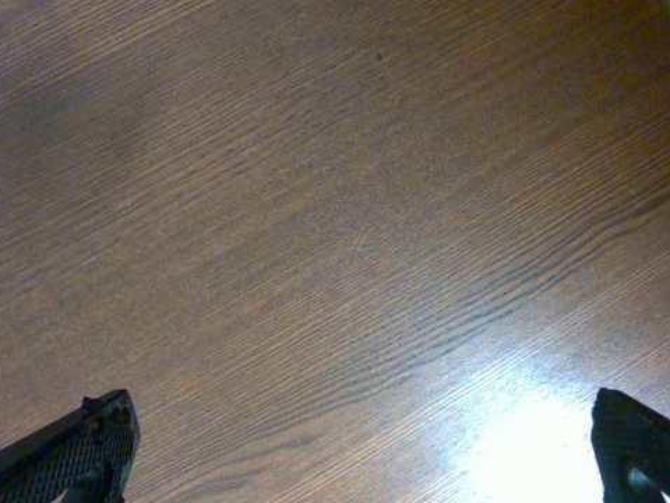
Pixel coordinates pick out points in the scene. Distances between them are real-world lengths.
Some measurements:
What's the distance between point <646, 238> and point <394, 63>? Answer in a sentence. -> Going straight from point <646, 238> to point <394, 63> covers 0.22 m.
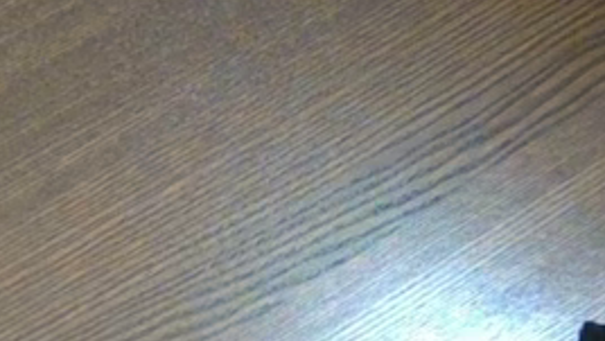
What's the distance between point <576, 116> and point <362, 50>? Answer in a sentence. -> Going straight from point <576, 116> to point <362, 50> covers 0.10 m.
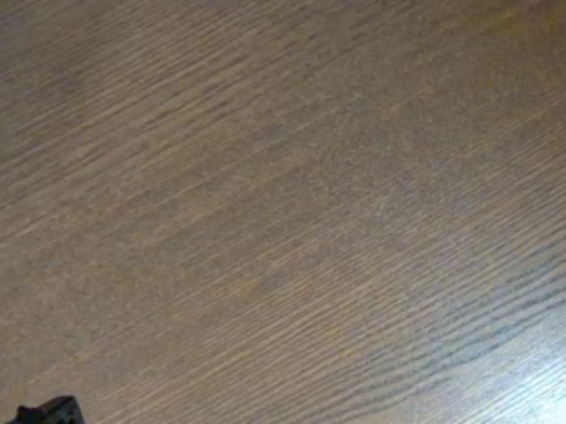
What's the distance between point <312, 100> and point <394, 156>? Answer in a sentence. -> Going straight from point <312, 100> to point <394, 156> covers 0.05 m.
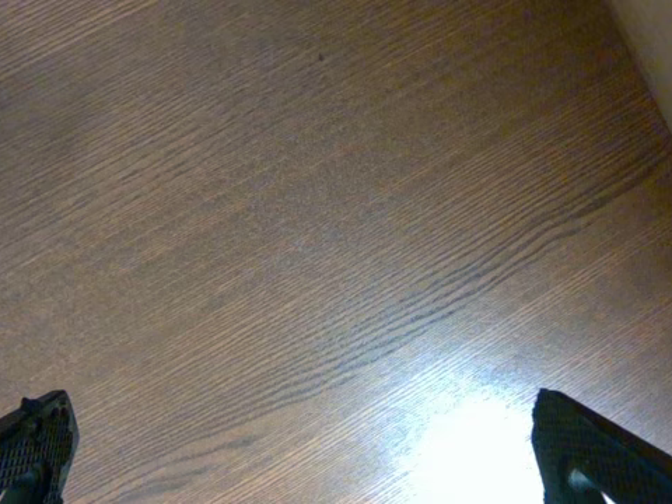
What's the distance between point <464, 242> and point <185, 107>? Answer in a sentence. -> Going straight from point <464, 242> to point <185, 107> covers 0.21 m.
